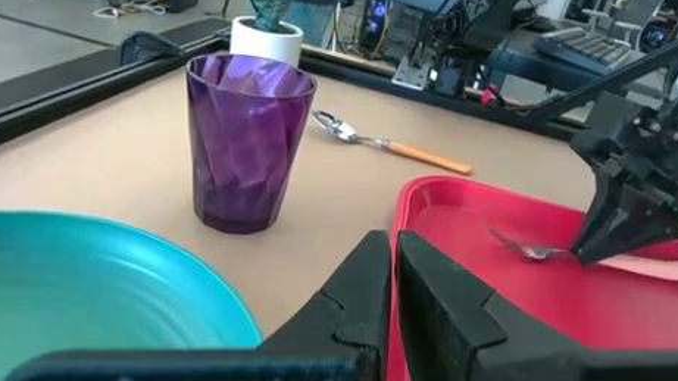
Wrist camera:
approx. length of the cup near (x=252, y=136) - 13.5 centimeters
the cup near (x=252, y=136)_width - 7.6 centimeters
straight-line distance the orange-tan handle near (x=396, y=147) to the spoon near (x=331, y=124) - 8.3 centimeters
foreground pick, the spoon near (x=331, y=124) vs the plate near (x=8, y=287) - the plate
